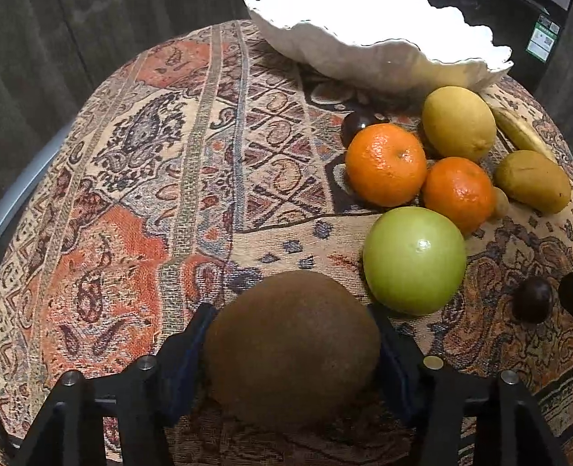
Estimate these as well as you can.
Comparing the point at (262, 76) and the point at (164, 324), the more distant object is the point at (262, 76).
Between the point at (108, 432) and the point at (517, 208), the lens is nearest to the point at (108, 432).
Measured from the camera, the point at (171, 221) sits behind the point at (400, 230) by 5 centimeters.
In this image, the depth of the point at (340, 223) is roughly 15 centimeters.
